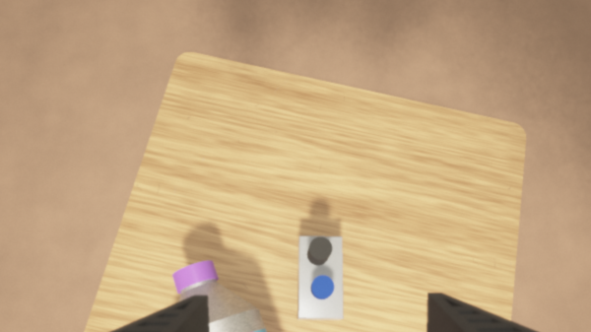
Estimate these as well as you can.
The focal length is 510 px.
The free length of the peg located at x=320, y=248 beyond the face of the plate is 2.6 cm.
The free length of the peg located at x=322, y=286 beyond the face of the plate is 1.1 cm.
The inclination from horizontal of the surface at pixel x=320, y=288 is 0 deg.
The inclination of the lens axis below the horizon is 70 deg.
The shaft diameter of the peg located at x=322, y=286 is 1.7 cm.
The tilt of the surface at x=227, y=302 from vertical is 38 deg.
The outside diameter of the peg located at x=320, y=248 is 1.7 cm.
